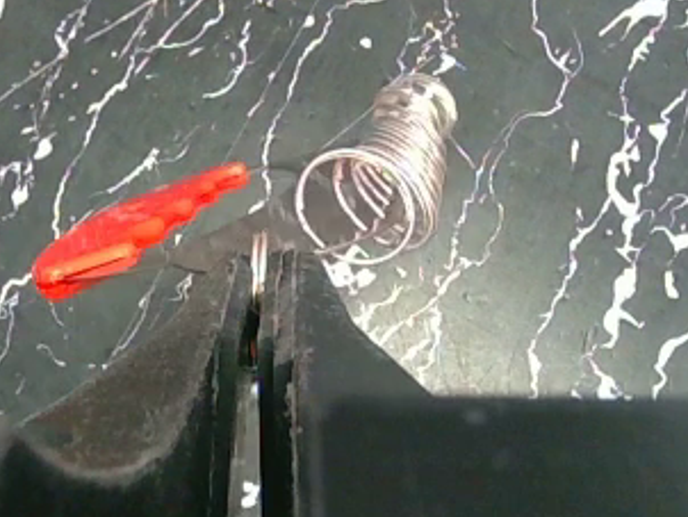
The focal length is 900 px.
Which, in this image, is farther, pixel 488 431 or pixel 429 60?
pixel 429 60

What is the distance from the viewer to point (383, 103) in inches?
15.19

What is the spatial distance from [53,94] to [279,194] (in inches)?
4.20

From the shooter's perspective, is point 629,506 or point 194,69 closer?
point 629,506

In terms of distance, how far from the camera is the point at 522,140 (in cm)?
38.9

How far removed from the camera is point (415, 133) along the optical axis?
38.5 cm

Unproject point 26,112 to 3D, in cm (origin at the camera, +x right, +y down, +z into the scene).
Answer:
(-13.6, -6.2, 37.4)

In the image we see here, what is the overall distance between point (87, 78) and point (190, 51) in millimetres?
46

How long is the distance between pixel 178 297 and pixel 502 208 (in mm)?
141

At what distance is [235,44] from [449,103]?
0.097 metres

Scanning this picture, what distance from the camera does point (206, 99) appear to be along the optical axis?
0.381 m

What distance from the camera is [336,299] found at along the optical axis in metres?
0.115

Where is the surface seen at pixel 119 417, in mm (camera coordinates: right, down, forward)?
(-20, 14, 79)

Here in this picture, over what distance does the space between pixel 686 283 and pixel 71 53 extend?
0.921ft

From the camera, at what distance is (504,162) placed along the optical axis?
38.7cm

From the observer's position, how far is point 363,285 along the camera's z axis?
14.74 inches

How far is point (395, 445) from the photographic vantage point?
0.127ft

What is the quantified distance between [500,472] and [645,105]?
0.390 m

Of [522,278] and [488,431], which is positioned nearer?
[488,431]

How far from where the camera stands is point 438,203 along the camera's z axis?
1.252 feet

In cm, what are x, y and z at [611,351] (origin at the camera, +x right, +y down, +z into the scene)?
(11.0, 3.7, 37.9)
